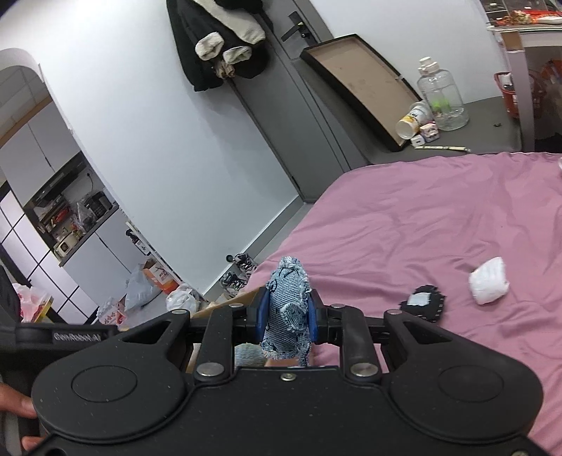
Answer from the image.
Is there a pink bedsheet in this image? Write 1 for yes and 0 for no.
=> 1
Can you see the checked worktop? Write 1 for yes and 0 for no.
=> 0
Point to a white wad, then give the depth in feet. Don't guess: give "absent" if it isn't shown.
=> (488, 280), 0.7ft
